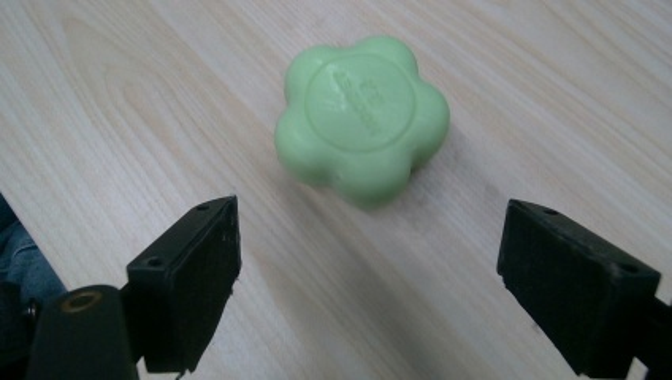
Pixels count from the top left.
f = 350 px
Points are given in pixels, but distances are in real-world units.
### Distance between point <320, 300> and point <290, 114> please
74mm

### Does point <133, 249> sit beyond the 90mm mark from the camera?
Yes.

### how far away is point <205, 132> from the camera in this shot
About 157mm.

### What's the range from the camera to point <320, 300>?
That's 139mm.

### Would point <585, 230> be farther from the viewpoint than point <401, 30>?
No.

